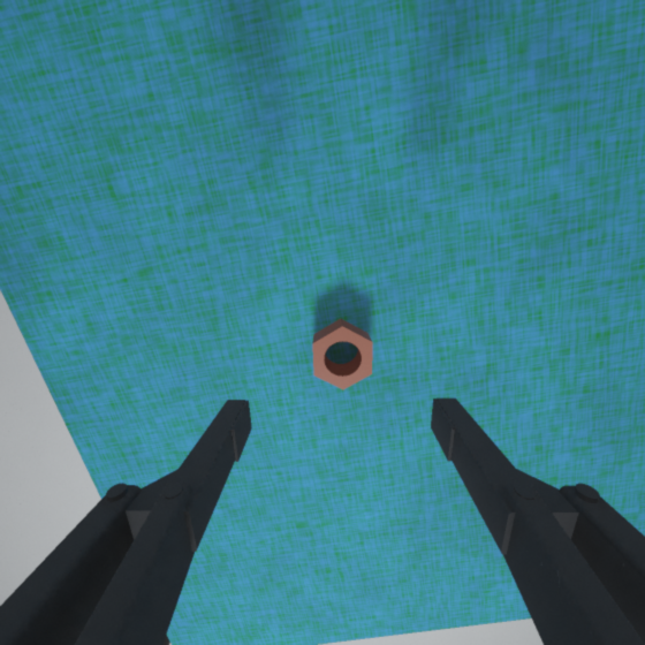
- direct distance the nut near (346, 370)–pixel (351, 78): 17.6 cm
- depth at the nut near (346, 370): 20.2 cm
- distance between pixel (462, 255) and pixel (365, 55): 12.9 cm
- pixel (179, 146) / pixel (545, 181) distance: 22.5 cm
